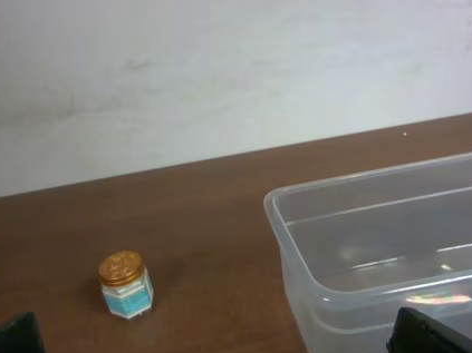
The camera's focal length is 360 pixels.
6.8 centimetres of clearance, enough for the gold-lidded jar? Yes
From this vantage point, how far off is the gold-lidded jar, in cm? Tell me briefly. Relative to the camera, the gold-lidded jar sits at a depth of 31.4 centimetres.
